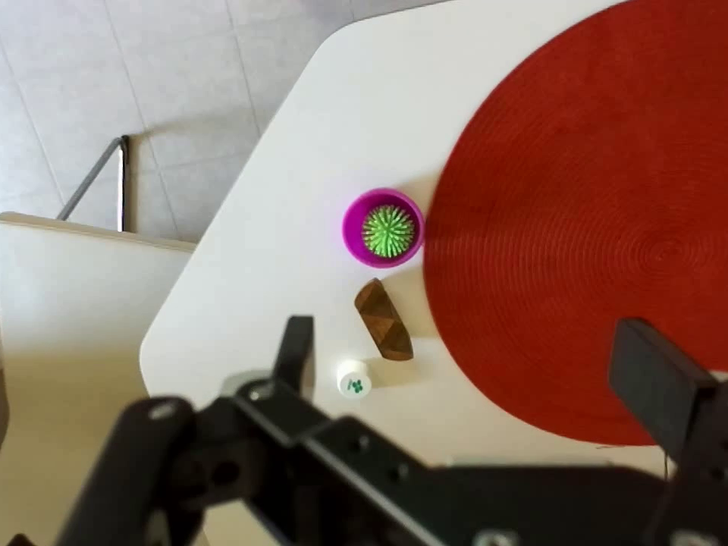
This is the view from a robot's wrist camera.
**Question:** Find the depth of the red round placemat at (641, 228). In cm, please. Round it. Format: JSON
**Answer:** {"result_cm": 42}

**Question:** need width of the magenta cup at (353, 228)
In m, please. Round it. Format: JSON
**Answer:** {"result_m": 0.06}

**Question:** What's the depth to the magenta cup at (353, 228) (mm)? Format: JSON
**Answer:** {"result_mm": 401}

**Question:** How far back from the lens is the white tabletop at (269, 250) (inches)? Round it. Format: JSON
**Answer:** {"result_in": 17}

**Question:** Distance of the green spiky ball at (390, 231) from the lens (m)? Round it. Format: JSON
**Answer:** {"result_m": 0.40}

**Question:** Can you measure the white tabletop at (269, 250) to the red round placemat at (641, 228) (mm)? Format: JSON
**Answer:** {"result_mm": 285}

